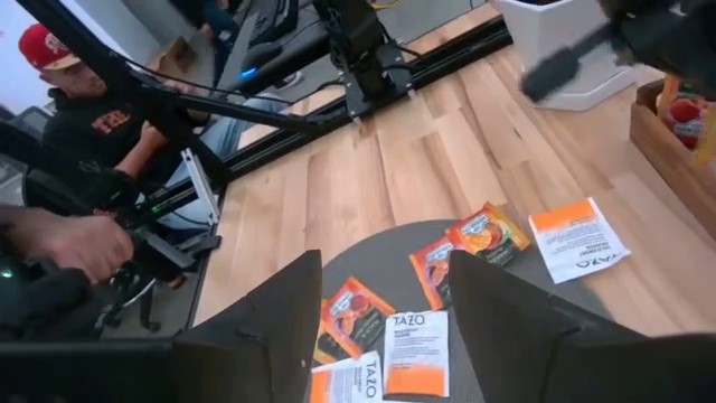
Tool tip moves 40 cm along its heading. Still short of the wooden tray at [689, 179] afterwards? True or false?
false
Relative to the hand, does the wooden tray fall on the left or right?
right
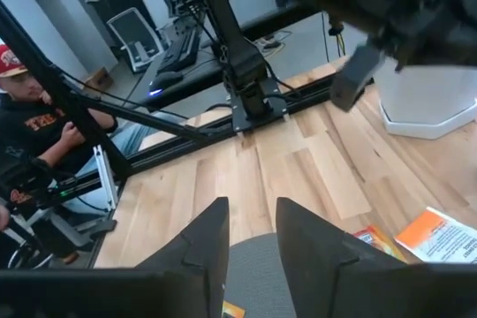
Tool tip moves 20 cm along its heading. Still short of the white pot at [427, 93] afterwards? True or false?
true
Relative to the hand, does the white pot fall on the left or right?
right
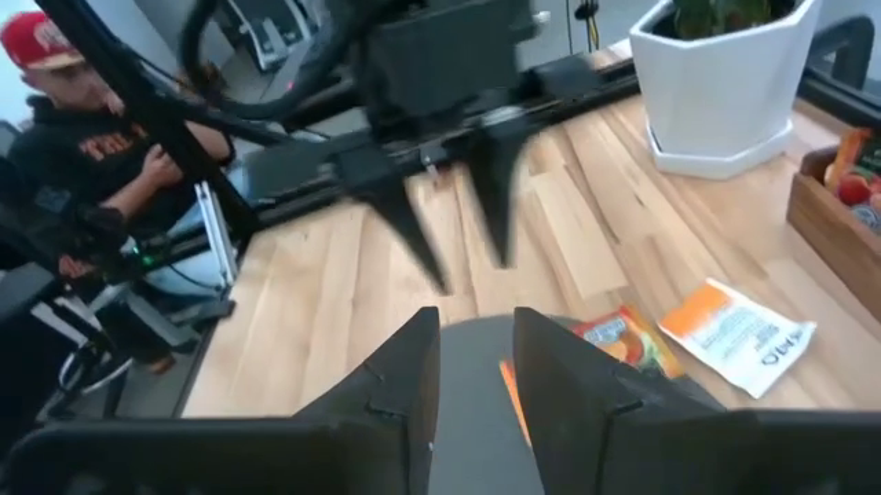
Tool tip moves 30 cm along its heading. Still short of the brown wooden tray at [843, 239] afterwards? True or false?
false
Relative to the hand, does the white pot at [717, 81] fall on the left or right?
right
